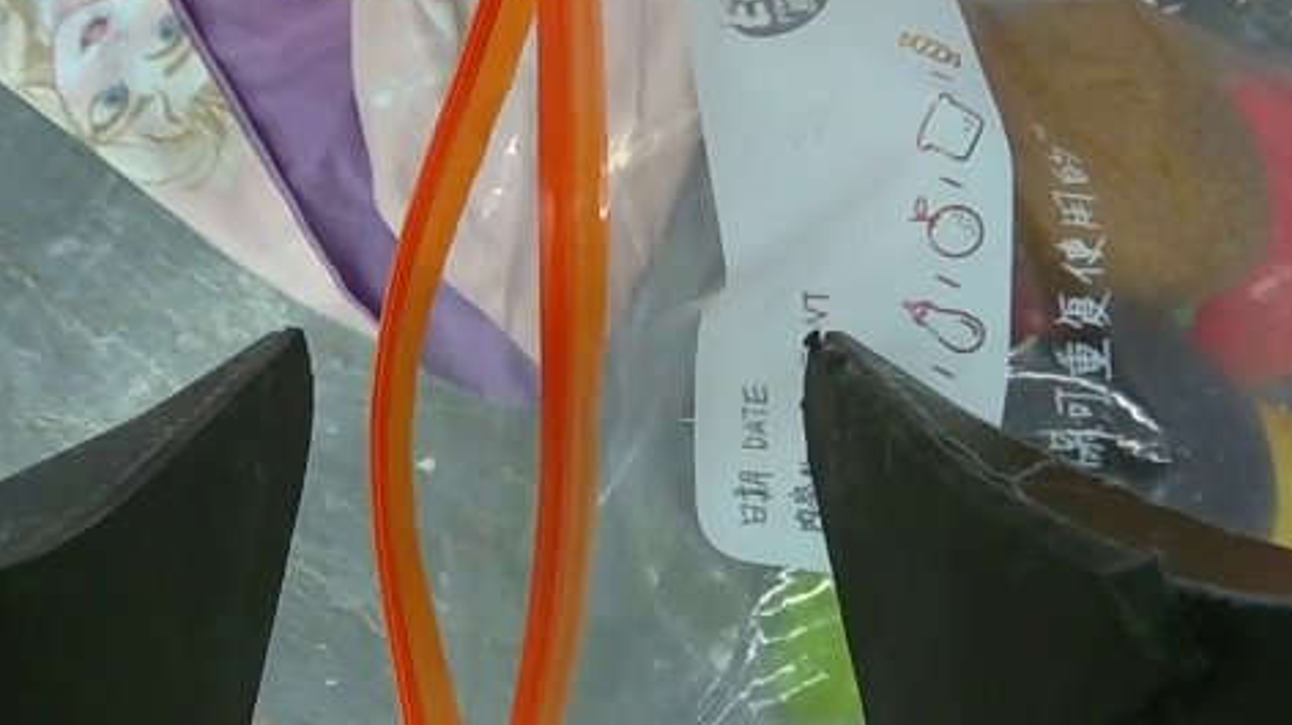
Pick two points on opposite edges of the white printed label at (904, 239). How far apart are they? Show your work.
True span ≈ 4.8 cm
Opposite edges: (725, 247), (1012, 235)
Apparent span = √((1012 − 725)² + (247 − 235)²) = 287 px
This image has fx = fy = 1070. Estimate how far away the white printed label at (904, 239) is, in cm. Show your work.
Distance = focal length × true span / apparent span = 1070 × 4.8 / 287 = 17.9 cm
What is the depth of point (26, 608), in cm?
7.0
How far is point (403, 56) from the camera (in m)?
0.294
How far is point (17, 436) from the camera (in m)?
0.313
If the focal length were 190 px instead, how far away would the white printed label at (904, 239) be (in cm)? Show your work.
Distance = focal length × true span / apparent span = 190 × 4.8 / 287 = 3.2 cm
